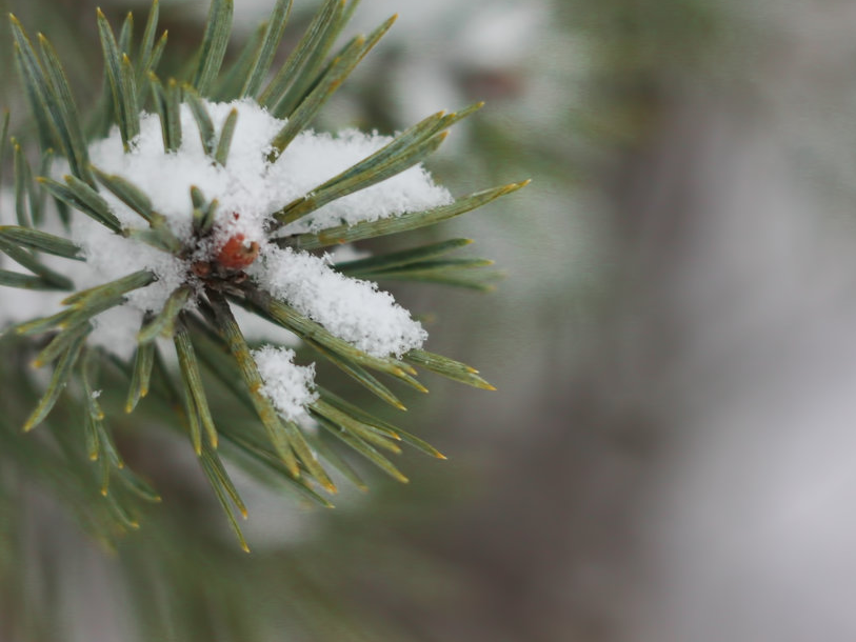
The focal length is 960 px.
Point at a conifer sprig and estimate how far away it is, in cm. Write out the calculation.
Pixel: (215, 255)
Endpoints: (99, 13), (316, 493)
Apparent span = sqrt((316 - 99)^2 + (493 - 13)^2) = 527 px
Real span: about 7.0 cm
Distance = focal length * real span / apparent span = 960 * 7.0 / 527 = 12.8 cm
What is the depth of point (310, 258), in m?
0.128
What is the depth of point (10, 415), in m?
0.175
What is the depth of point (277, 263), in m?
0.128
